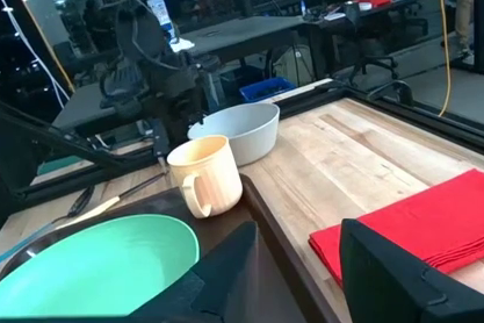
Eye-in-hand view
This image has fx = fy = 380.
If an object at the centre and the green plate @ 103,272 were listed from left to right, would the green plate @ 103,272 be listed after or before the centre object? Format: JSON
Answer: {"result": "before"}
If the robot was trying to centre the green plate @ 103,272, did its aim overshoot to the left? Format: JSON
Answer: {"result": "no"}
